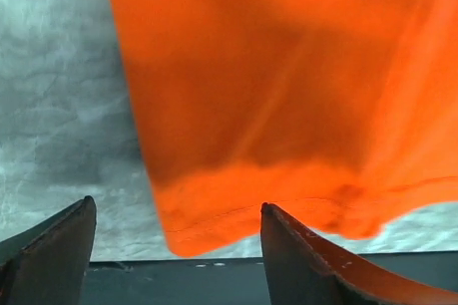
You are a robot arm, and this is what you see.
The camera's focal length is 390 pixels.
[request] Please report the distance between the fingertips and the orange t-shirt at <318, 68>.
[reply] Estimated at 7.4 cm.
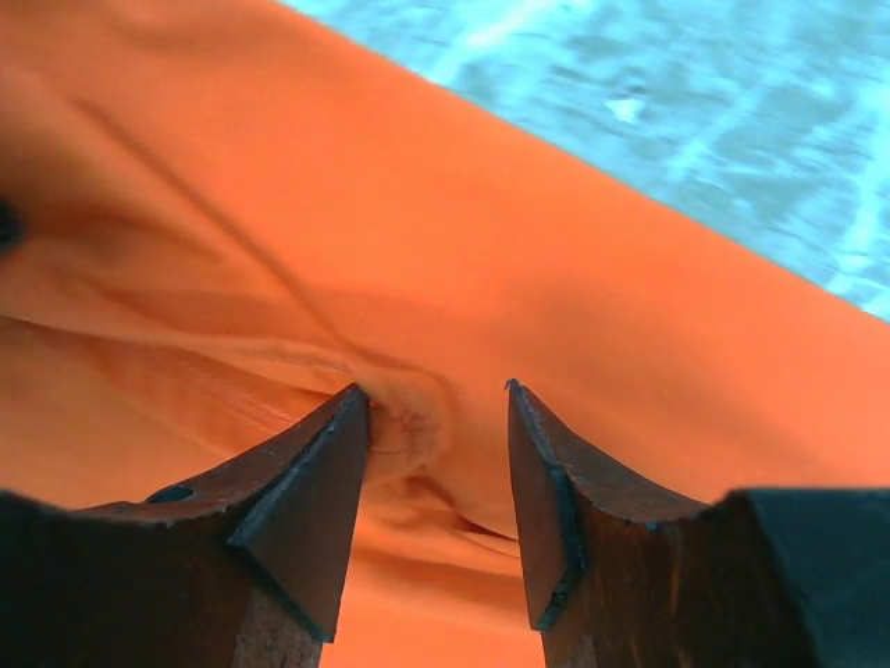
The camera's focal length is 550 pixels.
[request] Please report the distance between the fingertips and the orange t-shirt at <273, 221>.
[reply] Estimated at 7.7 cm.
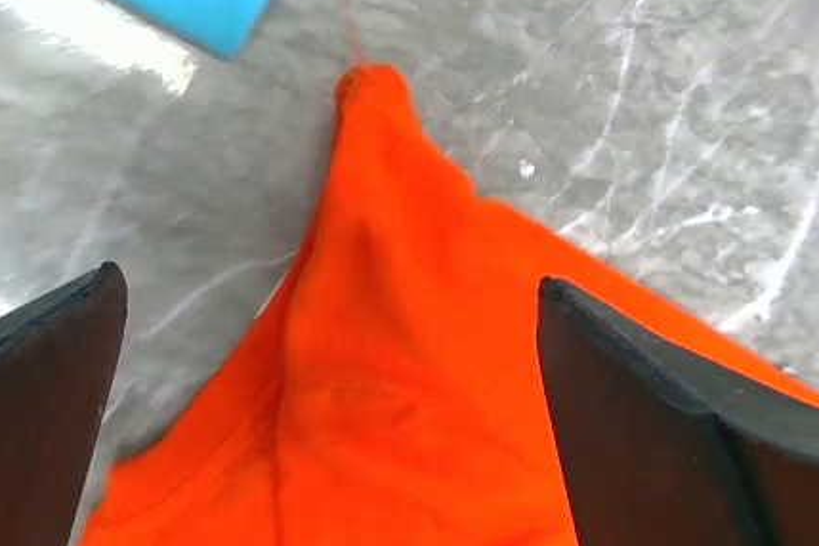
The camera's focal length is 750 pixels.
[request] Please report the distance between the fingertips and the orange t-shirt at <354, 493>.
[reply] Estimated at 16.5 cm.
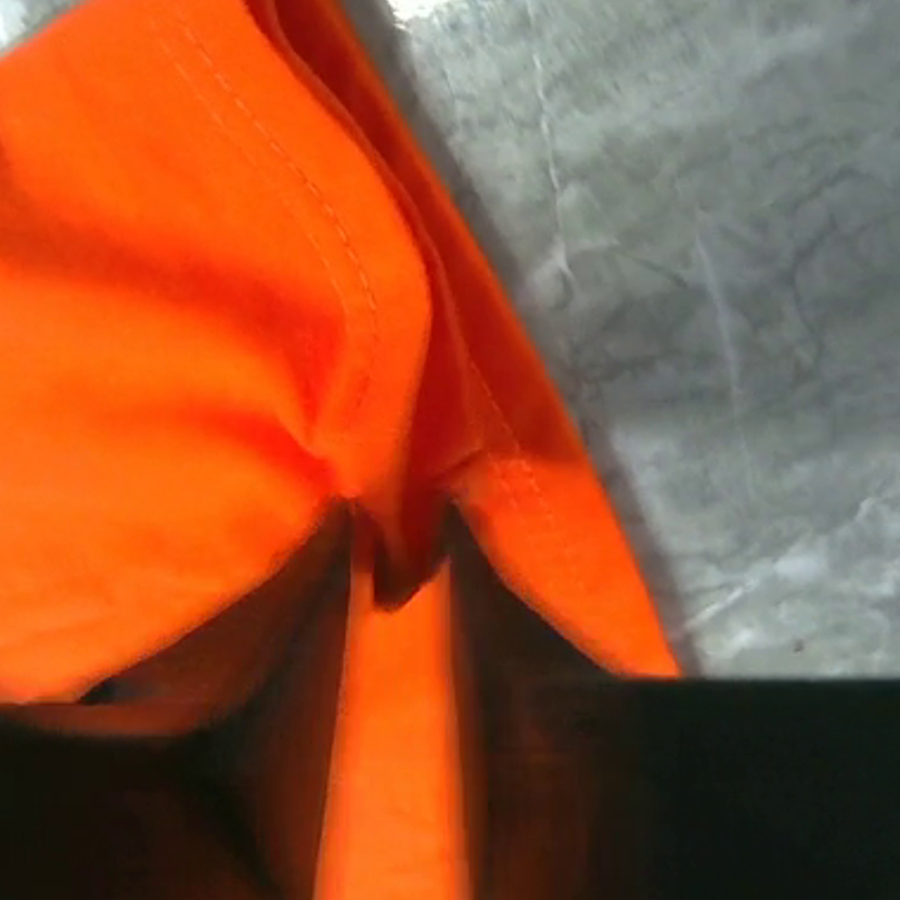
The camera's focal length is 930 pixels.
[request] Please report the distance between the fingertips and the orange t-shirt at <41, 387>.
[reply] Estimated at 7.7 cm.
